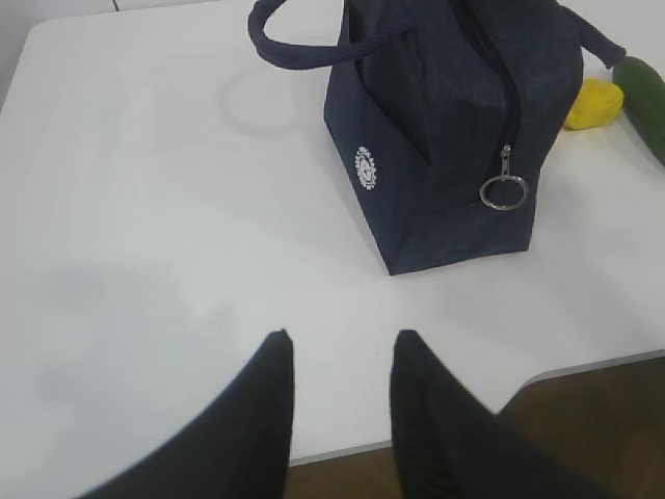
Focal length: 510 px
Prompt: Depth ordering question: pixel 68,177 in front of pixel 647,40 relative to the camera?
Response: Yes

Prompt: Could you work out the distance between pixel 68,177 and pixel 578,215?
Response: 46.3 cm

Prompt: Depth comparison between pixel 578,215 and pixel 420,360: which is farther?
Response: Pixel 578,215

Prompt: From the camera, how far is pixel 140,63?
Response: 59.3 cm

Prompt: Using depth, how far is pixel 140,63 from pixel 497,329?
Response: 48.3 cm

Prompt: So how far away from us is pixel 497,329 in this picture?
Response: 38.1 cm

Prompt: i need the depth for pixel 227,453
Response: 7.1 cm

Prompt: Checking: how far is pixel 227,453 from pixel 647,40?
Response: 70.3 cm

